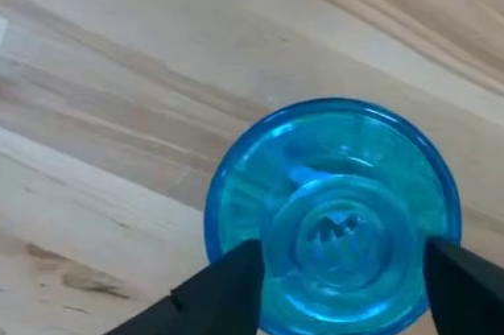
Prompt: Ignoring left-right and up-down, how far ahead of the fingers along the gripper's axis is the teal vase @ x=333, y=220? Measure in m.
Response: 0.009 m.

